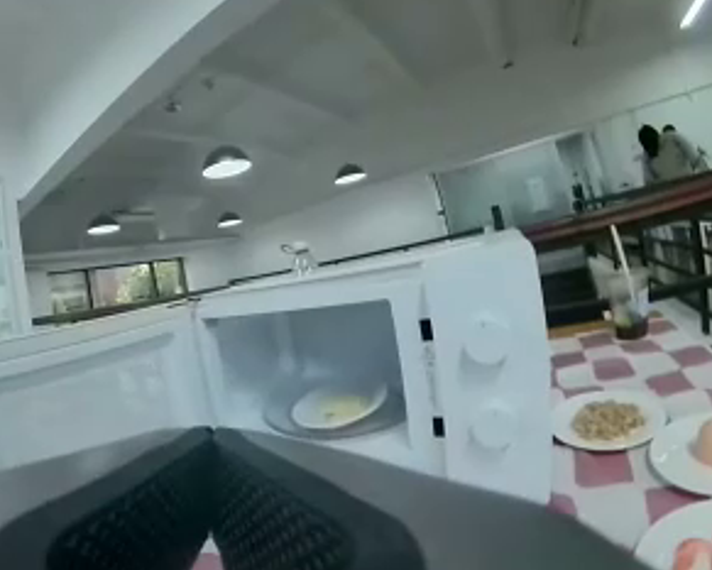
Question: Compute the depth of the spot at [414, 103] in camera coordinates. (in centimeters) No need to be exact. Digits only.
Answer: 434

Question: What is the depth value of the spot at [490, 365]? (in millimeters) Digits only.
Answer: 331

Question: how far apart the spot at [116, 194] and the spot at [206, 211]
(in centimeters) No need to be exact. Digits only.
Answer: 117

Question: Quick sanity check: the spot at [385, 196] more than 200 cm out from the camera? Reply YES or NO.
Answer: YES

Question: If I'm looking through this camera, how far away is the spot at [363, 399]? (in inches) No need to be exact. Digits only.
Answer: 22

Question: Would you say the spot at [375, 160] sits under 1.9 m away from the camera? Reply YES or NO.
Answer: NO

